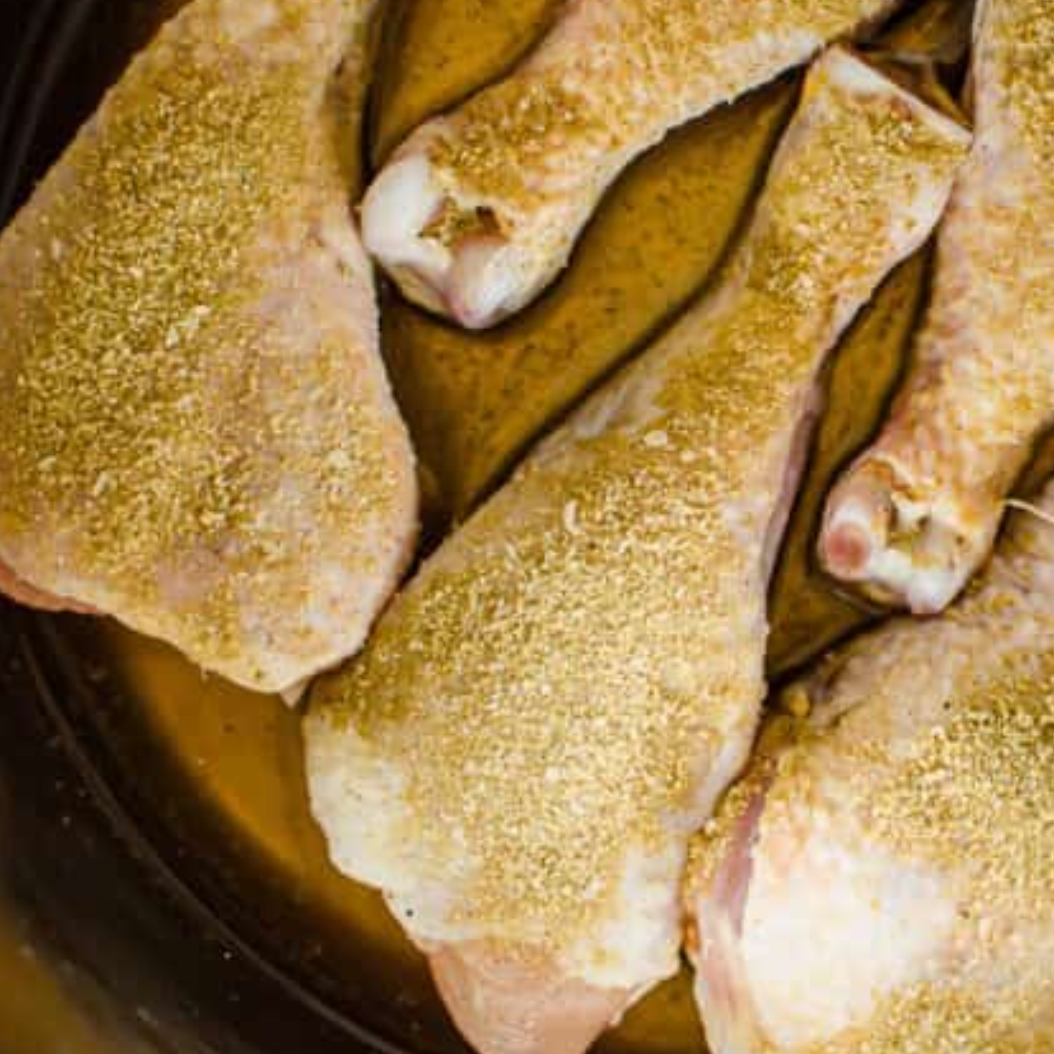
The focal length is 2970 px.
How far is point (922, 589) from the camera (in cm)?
38.2
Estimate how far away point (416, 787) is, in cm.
36.9
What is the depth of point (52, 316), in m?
0.36
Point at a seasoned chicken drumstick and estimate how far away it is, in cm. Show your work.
Position in the image: (612, 617)
Opposite edges: (444, 999), (879, 75)
Span in pixels = sqrt((879 - 444)^2 + (999 - 75)^2) = 1021 px
True span: about 12.8 cm
Distance from the camera = focal length * true span / span in pixels = 2970 * 12.8 / 1021 = 37.2 cm
